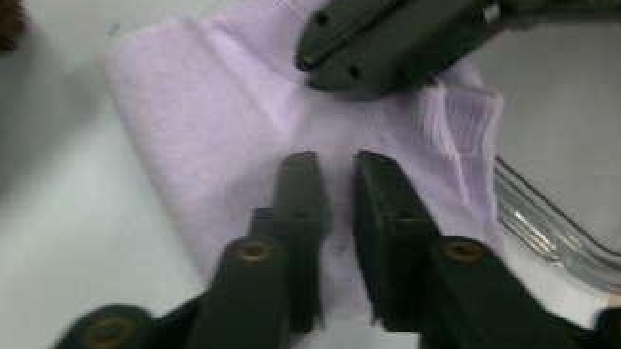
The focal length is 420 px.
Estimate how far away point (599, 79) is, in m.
0.158
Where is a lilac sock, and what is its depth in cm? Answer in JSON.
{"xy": [274, 111], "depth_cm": 9.4}
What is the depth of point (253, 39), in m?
0.095
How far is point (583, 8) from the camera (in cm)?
7.7
